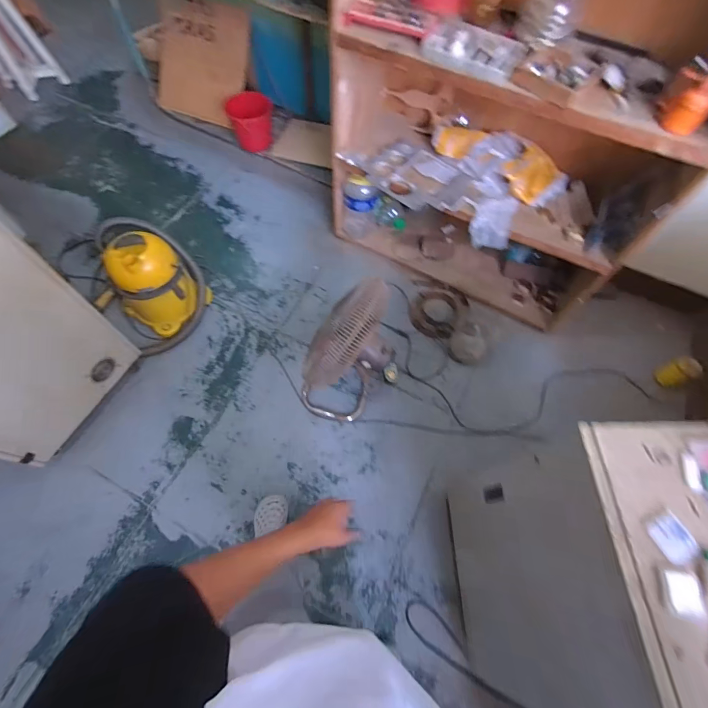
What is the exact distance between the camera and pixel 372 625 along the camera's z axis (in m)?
1.257

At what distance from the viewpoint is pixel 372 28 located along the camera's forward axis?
1.176 metres

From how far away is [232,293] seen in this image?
186.5cm

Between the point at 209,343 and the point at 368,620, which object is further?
the point at 209,343

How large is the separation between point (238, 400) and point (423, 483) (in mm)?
865

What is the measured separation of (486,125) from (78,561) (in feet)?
7.634

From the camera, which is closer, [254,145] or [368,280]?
[368,280]

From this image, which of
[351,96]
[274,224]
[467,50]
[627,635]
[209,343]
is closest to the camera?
[627,635]

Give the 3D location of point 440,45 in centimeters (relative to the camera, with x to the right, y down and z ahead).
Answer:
(26.3, -94.0, 110.9)

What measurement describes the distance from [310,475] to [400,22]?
1.585m

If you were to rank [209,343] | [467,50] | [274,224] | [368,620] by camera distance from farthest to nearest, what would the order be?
[274,224] → [209,343] → [368,620] → [467,50]

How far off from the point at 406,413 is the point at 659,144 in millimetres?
1184

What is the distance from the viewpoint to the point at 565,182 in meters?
1.455

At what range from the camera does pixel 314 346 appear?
1.485 m

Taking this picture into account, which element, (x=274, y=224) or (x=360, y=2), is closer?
(x=360, y=2)

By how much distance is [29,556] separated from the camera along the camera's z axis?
1.378 meters

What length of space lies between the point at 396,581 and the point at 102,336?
4.725ft

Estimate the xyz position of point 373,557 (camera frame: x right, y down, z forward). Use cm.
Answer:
(7.4, 76.5, 136.4)

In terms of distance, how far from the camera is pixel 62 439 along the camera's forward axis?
1.428 meters

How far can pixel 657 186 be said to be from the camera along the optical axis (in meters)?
1.282

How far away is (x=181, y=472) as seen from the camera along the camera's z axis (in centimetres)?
148.6

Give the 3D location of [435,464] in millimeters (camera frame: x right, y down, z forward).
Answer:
(329, 444, 1464)

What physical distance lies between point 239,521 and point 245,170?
2.025 m
